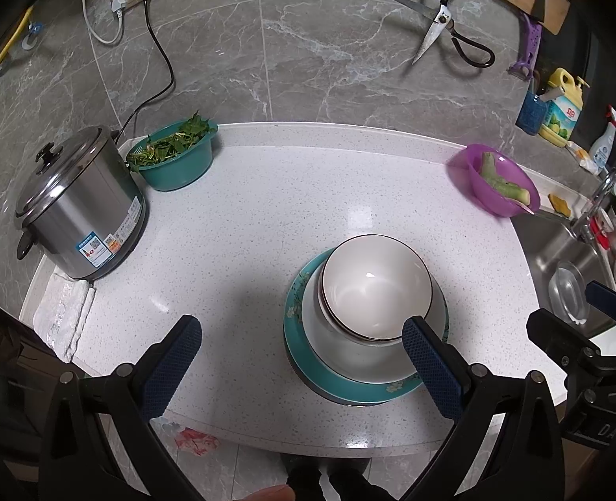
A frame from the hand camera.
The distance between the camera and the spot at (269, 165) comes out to 0.486 m.
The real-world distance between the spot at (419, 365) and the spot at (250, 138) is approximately 0.559 m.
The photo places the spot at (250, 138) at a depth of 0.515 m.
